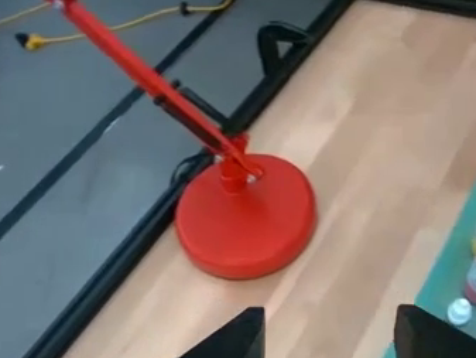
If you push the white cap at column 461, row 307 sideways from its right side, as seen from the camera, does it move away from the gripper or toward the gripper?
toward the gripper
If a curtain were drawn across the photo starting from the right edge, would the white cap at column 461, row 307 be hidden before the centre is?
yes
